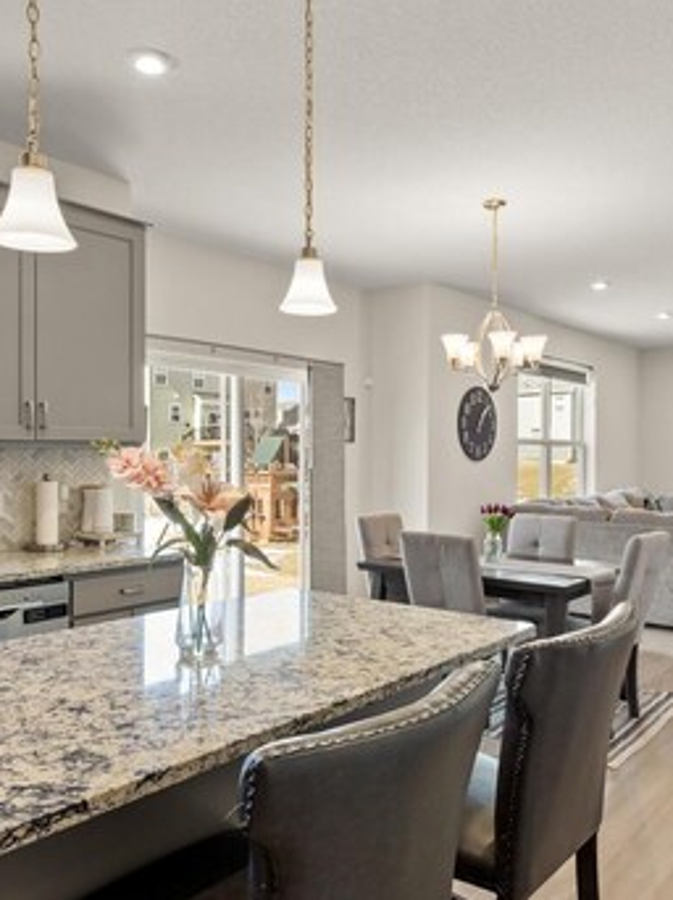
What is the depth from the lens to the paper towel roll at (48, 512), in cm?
367.6
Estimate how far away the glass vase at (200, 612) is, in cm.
191.2
